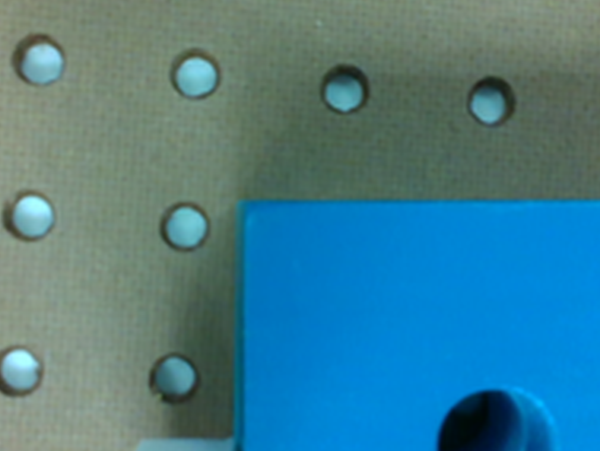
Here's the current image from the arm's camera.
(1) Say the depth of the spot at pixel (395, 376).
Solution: Somewhere near 12.7 cm.
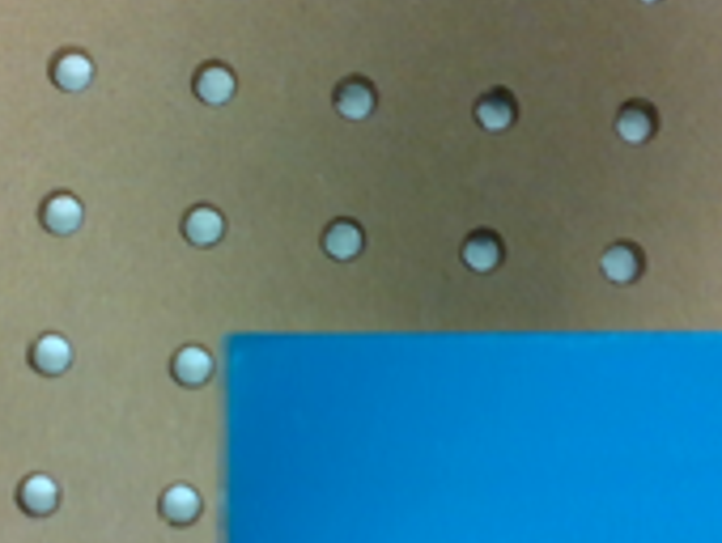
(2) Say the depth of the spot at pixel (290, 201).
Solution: Somewhere near 23.4 cm.
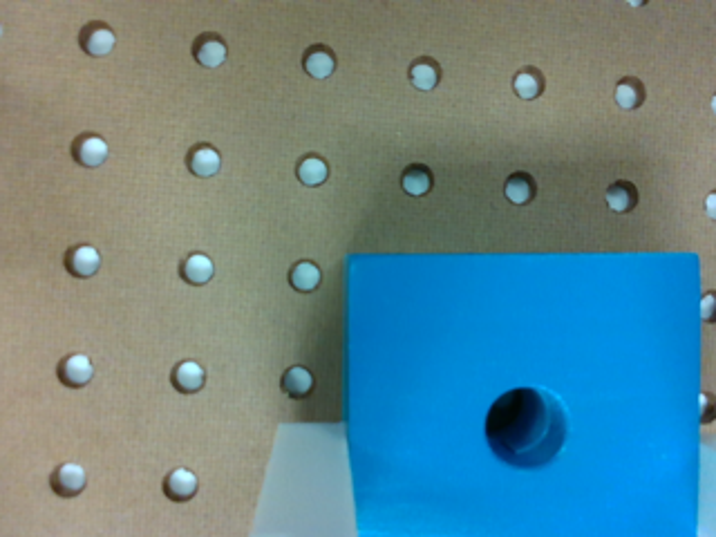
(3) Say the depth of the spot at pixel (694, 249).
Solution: Somewhere near 17.1 cm.
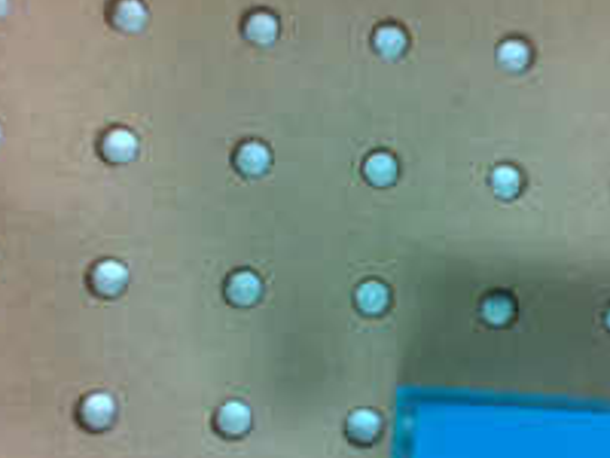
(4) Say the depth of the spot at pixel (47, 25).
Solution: Somewhere near 18.5 cm.
